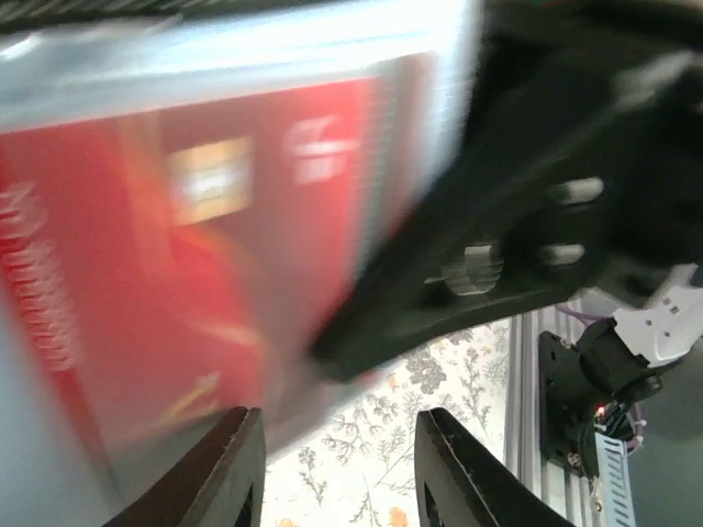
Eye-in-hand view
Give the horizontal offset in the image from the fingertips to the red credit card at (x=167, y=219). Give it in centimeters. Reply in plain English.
From here, 2.4 centimeters to the left.
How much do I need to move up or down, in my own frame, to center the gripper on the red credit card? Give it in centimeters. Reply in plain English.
Move 5.0 centimeters up.
